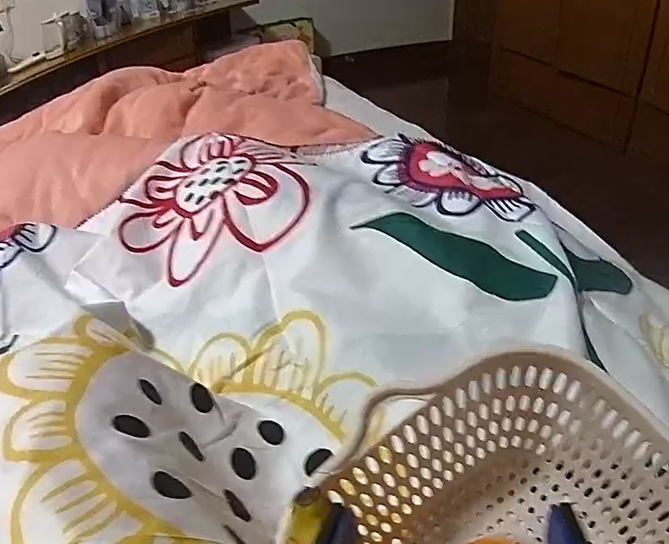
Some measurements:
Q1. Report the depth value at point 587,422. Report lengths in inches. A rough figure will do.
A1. 8

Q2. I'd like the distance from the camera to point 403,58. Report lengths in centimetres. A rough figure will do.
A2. 312

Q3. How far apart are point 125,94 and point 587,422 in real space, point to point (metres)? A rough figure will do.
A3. 1.04

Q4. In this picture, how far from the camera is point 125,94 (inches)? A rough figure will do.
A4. 38

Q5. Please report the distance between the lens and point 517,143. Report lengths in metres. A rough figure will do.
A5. 2.11

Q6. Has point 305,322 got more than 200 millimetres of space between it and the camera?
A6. Yes.

